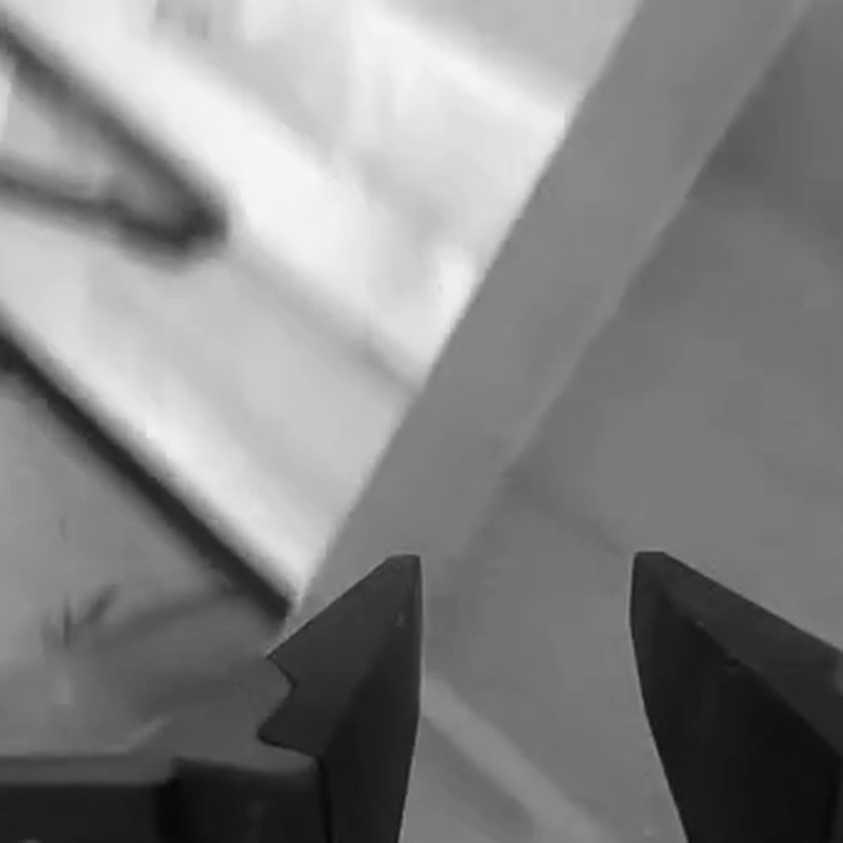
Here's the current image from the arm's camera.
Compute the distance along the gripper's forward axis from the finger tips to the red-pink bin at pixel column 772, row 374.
105 millimetres.
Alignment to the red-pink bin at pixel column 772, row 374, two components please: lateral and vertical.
Right: 69 millimetres, up: 1 millimetre.
